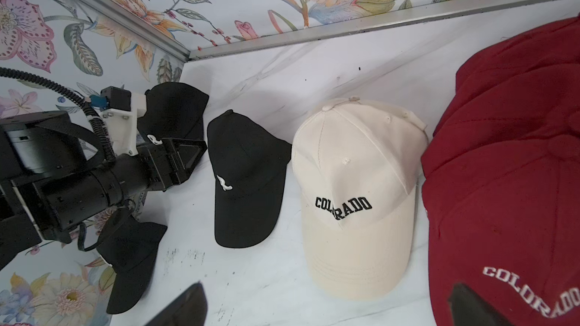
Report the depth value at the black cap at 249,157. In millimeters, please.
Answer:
Roughly 393 millimeters.
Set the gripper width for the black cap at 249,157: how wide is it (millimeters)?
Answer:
Roughly 113 millimeters.
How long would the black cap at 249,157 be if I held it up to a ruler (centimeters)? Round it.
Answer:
Roughly 20 centimeters.
